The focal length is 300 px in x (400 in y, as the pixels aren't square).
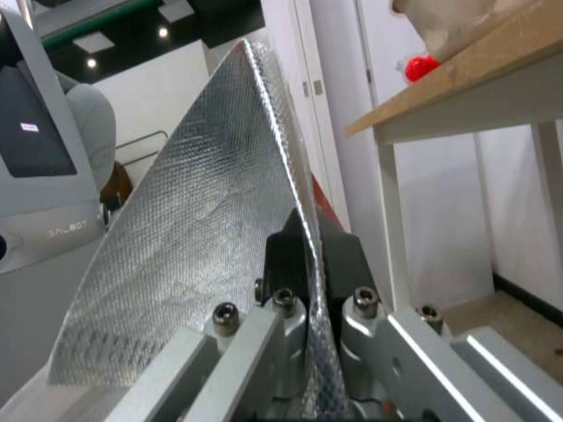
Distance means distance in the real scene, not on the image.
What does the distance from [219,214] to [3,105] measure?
25.0 centimetres

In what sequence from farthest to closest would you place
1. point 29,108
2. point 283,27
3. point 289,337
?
point 283,27 > point 29,108 > point 289,337

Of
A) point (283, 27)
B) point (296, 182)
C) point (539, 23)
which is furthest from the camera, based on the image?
point (283, 27)

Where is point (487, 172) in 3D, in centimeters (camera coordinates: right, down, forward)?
(88.6, -12.4, 126.3)

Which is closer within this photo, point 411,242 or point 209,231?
point 209,231

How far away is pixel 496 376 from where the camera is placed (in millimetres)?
68

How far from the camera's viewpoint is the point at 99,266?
16.0 cm

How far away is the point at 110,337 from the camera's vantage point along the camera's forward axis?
6.33 inches

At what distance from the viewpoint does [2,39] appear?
28.5 centimetres

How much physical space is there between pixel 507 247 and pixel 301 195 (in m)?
1.46

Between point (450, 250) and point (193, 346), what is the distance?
1.49m

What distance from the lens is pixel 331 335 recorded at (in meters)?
0.09

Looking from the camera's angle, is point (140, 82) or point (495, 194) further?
point (140, 82)

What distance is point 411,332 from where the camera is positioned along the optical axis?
2.96 inches

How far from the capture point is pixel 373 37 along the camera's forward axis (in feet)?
3.96

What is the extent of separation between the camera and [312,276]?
10.3 centimetres

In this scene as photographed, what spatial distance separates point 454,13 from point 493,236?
1.35m

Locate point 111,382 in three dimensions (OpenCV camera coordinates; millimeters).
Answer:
(-94, 71, 161)

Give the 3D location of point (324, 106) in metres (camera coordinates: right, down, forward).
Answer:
(0.161, -0.293, 1.120)

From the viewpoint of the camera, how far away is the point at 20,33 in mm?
302

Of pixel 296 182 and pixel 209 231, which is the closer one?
pixel 296 182

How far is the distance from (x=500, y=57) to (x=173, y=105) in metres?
2.95

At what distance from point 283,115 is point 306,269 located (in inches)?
2.19
